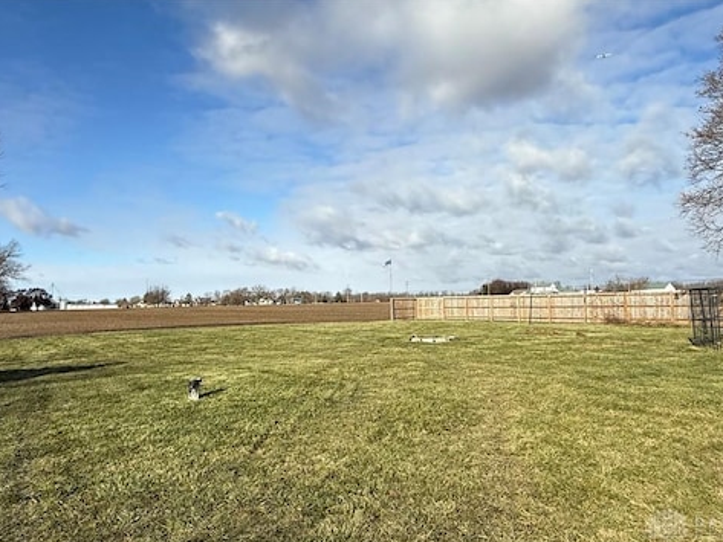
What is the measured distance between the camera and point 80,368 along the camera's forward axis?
12340mm

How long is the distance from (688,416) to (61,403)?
8.50m

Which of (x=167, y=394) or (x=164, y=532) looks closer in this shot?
(x=164, y=532)

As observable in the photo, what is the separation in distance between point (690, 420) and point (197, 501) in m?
6.15

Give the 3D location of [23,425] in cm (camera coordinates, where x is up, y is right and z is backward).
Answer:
(-187, -408, -677)

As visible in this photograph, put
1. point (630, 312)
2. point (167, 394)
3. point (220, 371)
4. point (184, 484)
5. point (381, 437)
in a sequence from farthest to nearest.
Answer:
point (630, 312), point (220, 371), point (167, 394), point (381, 437), point (184, 484)

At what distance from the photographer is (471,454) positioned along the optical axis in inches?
246

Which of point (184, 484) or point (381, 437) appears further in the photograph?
point (381, 437)

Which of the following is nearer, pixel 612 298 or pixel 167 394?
pixel 167 394

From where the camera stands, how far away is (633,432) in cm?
707

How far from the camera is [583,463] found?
5968mm

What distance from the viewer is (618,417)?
778cm

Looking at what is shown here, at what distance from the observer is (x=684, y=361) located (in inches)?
540

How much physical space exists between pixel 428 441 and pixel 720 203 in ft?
60.8

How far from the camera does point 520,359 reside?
14168mm

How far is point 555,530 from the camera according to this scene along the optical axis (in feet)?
14.6

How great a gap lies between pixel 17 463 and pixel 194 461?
1.67 m

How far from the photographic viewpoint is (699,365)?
508 inches

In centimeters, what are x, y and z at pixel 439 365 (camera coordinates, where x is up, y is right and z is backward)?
(-205, 166, -1281)

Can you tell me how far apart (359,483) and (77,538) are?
2.39 meters

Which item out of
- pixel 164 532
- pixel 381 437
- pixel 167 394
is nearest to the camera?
pixel 164 532

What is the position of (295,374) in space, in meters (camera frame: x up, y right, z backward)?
(-2.02, -1.28, -11.27)

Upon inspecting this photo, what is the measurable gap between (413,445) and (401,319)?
33.1m
